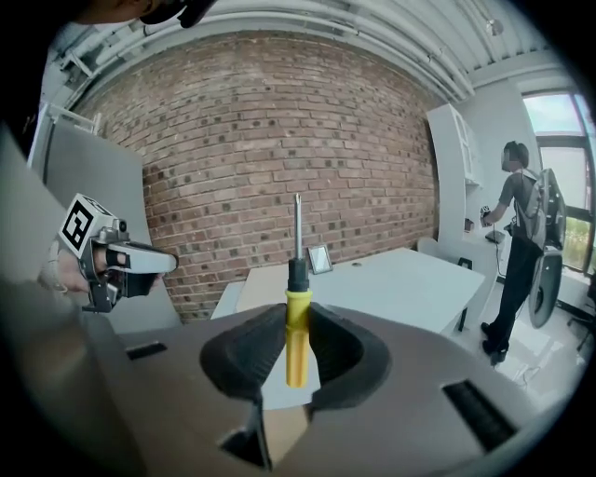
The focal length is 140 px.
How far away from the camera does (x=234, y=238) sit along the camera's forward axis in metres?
0.694

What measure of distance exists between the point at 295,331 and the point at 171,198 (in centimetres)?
85.3

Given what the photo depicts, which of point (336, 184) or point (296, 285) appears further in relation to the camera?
point (336, 184)

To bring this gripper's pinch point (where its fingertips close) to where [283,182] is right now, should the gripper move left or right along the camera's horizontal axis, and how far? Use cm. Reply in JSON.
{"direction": "left", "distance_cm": 6.6}

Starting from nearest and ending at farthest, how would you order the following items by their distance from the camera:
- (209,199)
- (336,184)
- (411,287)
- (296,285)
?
(296,285) → (411,287) → (209,199) → (336,184)

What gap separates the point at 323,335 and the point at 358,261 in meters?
0.828

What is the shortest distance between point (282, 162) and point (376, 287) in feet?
2.452

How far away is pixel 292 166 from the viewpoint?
2.273 ft

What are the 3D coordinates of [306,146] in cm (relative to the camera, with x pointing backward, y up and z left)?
(-68.8, 48.8, -5.0)

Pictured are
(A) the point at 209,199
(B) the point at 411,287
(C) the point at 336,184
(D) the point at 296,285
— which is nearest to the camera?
(D) the point at 296,285

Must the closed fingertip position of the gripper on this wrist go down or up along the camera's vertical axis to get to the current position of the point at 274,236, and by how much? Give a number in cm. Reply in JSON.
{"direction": "up", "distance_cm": 5.5}

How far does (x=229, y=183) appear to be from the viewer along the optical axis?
2.097 feet

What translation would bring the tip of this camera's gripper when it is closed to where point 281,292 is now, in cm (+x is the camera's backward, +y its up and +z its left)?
(-39.6, -15.4, 5.2)

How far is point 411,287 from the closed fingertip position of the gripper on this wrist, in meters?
0.646

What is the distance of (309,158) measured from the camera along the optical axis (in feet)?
2.309

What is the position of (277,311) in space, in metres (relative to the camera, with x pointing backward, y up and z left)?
(-0.098, -0.056, 0.015)

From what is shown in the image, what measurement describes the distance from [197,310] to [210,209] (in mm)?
630

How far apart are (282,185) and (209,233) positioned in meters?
0.455

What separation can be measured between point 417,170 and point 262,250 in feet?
4.427

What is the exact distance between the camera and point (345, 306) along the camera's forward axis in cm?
46.9

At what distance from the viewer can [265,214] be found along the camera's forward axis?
70.9cm

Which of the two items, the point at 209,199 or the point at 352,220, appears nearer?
the point at 209,199

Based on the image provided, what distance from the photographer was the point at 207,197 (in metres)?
0.625

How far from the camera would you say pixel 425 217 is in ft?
3.268

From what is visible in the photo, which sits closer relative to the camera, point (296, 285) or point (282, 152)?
point (296, 285)

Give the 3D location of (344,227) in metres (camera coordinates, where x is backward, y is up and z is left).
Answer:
(-0.822, 0.053, -0.279)

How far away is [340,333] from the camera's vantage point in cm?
7.1
